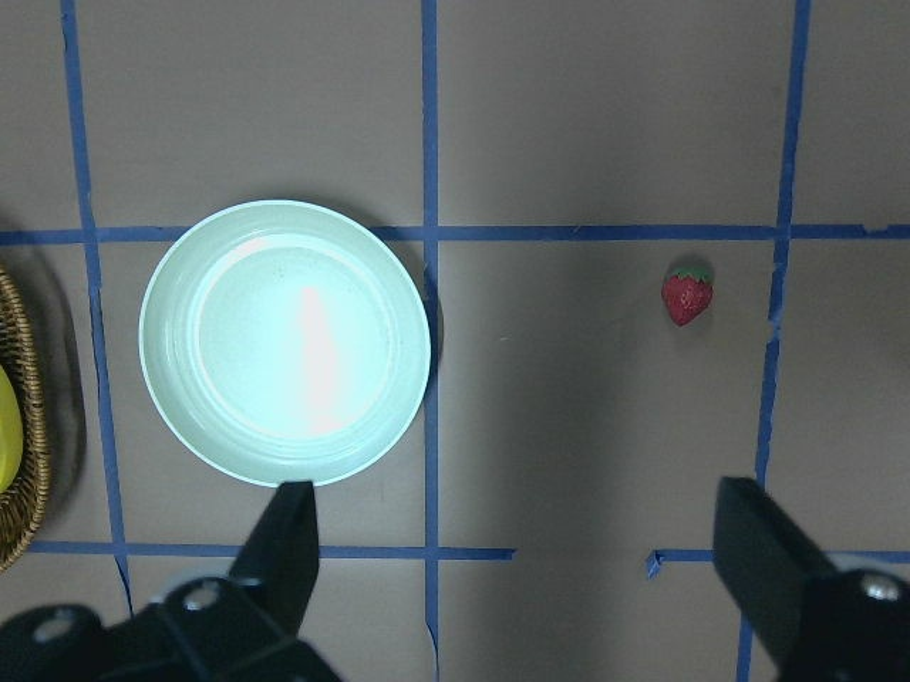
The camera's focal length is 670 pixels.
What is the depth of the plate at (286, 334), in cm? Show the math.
Physical size ~ 19.6 cm
Edge pixels: (140, 343), (428, 343)
Size in pixels = 428 - 140 = 288 px
Depth = focal length * physical size / size in pixels = 670 * 19.6 / 288 = 45.6 cm
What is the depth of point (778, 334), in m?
0.463
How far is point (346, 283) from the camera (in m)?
0.457
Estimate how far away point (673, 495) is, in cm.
48.7
